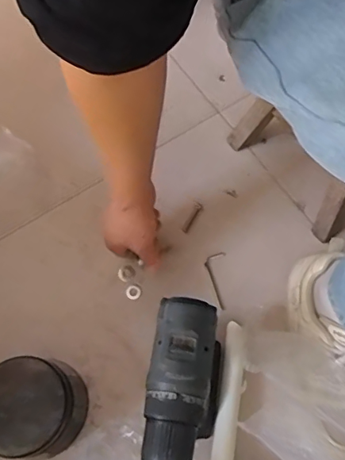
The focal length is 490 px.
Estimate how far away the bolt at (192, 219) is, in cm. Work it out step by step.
Endpoints: (200, 203), (182, 231)
Actual size ≈ 4.7 cm
Size in pixels = √((200 - 182)² + (231 - 203)²) = 33 px
Distance from the camera = focal length · actual size / size in pixels = 490 · 4.7 / 33 = 69.8 cm
